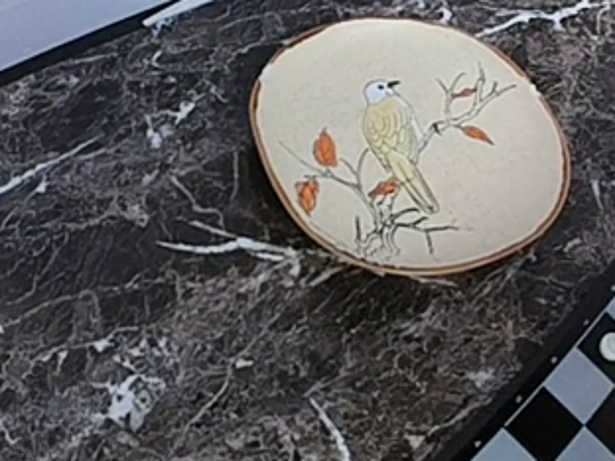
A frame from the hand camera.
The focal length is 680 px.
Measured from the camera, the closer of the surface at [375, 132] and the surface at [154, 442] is the surface at [154, 442].
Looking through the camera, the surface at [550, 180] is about 39.9cm away.
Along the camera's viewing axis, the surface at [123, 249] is 37.7cm out.
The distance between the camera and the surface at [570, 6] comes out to 52.5cm.
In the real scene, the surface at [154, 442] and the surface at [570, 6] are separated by 46.6cm, point to point.
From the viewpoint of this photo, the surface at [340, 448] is 33.1cm away.
